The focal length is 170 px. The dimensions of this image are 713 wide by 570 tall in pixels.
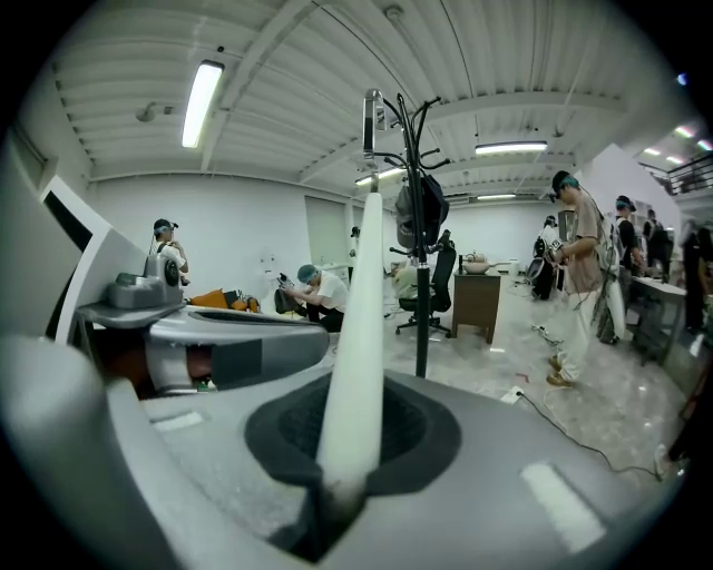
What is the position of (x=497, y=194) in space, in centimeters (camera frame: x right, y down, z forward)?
(424.0, -275.6, 384.7)

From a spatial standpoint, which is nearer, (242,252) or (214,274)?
(214,274)

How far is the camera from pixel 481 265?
155.4cm

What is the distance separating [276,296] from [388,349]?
83.85 inches

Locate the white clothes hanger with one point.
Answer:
[357, 322]

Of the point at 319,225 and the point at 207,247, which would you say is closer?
the point at 207,247

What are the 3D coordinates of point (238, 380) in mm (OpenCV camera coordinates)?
(-56, 45, 64)

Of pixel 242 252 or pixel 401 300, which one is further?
pixel 242 252

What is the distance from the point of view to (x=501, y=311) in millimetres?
2290

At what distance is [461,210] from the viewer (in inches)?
187.85

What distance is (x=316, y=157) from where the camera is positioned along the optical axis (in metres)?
2.768

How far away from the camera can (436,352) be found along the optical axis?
5.412 feet

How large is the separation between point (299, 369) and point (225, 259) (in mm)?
3397

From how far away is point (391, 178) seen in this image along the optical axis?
3939mm

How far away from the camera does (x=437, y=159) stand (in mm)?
2979

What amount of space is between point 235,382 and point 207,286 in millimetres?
3356

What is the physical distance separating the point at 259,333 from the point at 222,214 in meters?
3.588

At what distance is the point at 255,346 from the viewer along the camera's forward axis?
73 mm
